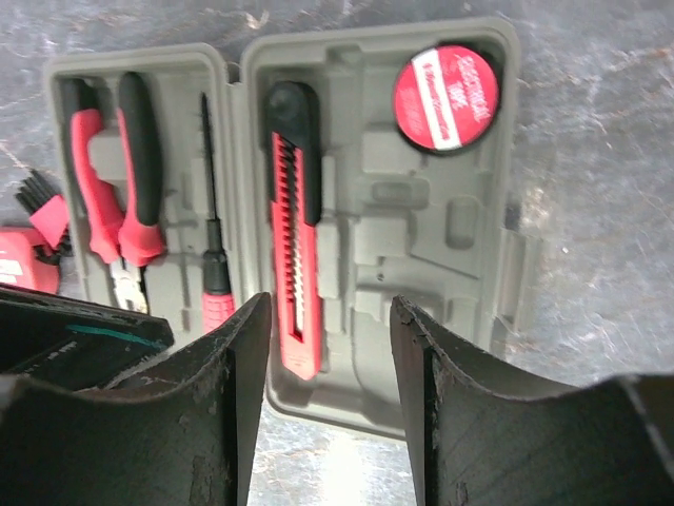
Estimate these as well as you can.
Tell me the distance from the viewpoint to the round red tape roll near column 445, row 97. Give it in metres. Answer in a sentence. The round red tape roll near column 445, row 97 appears at a camera distance of 0.171 metres.
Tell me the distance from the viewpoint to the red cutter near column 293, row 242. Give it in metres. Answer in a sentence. The red cutter near column 293, row 242 appears at a camera distance of 0.215 metres.
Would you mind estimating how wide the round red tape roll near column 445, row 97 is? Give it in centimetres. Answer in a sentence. Width-wise, the round red tape roll near column 445, row 97 comes in at 4.2 centimetres.
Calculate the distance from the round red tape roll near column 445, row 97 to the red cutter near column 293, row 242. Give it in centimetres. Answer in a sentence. Taking depth into account, the round red tape roll near column 445, row 97 and the red cutter near column 293, row 242 are 10.0 centimetres apart.
